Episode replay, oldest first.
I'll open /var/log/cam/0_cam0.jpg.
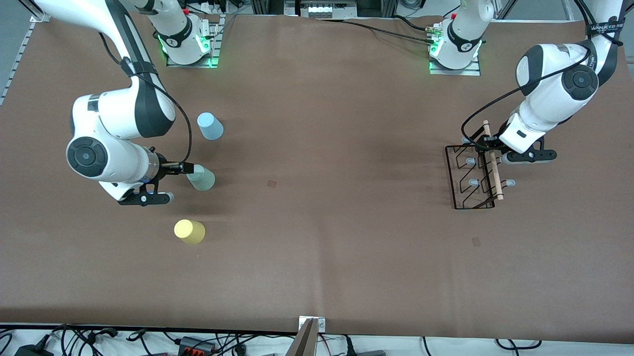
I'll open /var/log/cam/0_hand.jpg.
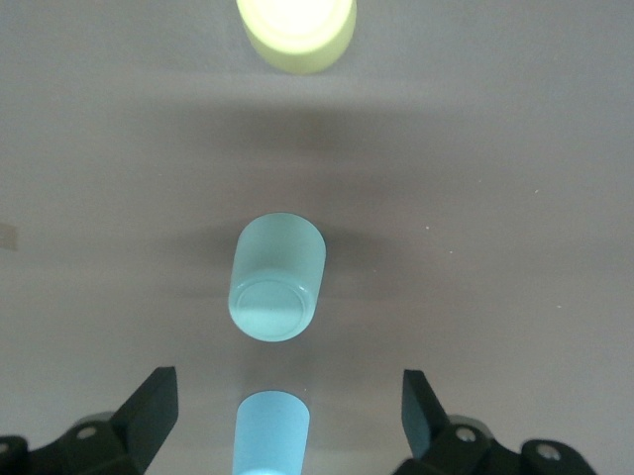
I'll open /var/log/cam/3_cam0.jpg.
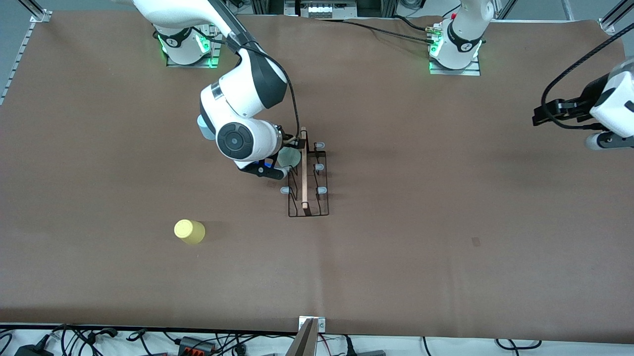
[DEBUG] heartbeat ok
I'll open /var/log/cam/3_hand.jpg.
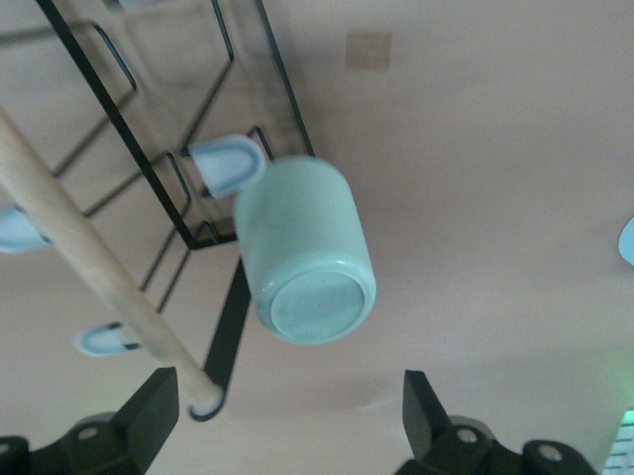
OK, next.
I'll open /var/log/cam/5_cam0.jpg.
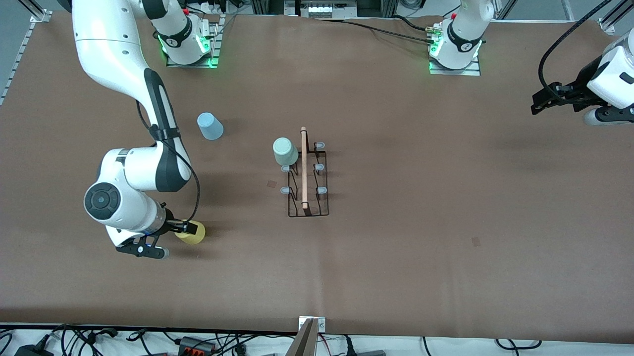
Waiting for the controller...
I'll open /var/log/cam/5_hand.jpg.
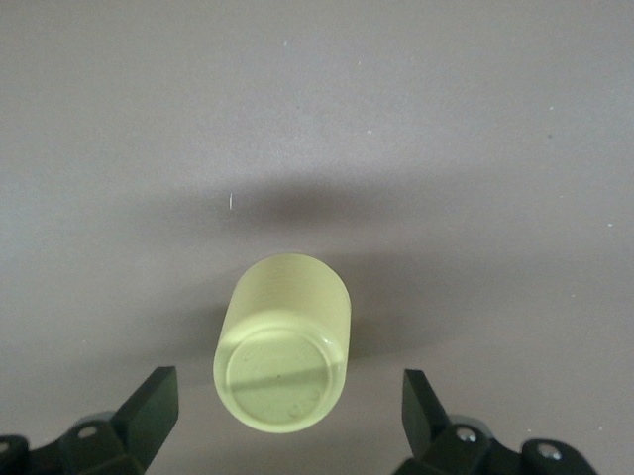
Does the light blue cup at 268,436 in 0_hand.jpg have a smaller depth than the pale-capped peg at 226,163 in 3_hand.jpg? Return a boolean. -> false
